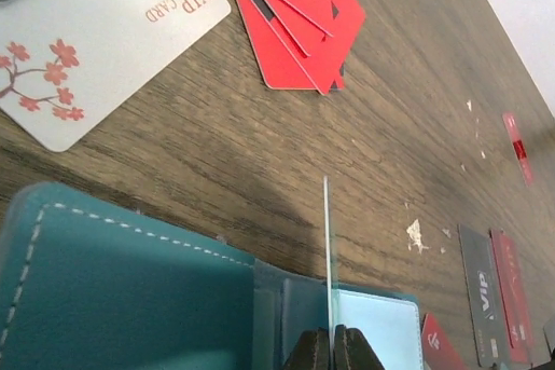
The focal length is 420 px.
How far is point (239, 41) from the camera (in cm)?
14.8
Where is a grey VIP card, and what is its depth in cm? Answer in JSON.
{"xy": [476, 246], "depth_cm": 28.3}
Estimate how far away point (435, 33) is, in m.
0.343
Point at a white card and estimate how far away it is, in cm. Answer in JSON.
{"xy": [71, 46], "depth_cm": 9.7}
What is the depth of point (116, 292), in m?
0.076
